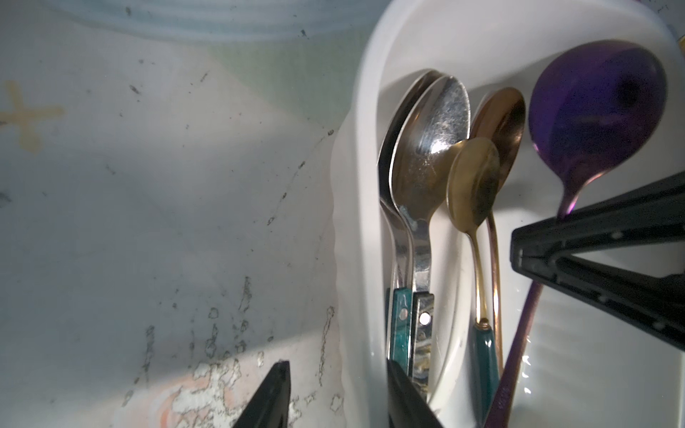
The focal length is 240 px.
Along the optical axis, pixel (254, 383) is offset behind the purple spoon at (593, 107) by 3.4 centimetres.
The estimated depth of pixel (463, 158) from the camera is 10.7 centimetres.
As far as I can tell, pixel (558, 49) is 9.6 centimetres from the camera.
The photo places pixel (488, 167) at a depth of 11.4 centimetres.
